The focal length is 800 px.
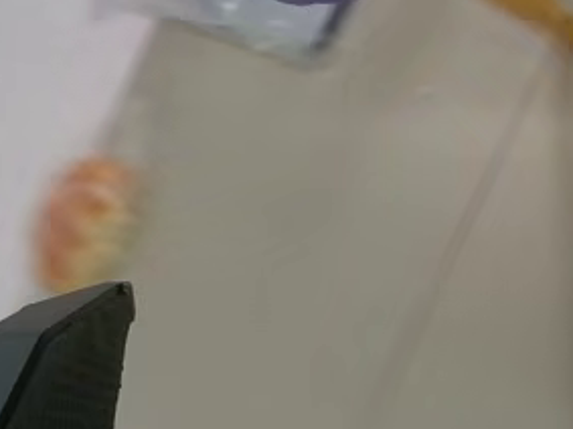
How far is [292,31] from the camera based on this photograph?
0.406 metres

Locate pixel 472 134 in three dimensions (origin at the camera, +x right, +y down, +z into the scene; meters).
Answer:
(0.068, -0.029, 0.290)

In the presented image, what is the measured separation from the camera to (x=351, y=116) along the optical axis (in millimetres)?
346

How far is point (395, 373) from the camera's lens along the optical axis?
10.81 inches

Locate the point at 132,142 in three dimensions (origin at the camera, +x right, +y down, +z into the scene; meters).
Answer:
(-0.092, -0.043, 0.486)

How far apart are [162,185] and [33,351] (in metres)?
0.377

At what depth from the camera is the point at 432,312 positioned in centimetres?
27.3

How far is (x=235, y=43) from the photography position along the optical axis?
0.443 m

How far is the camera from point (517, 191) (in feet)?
0.875

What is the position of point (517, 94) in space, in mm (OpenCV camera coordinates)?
(82, -42, 281)

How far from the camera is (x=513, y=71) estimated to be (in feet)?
0.941

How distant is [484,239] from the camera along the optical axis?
10.56 inches

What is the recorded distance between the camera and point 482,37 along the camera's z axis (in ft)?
0.999
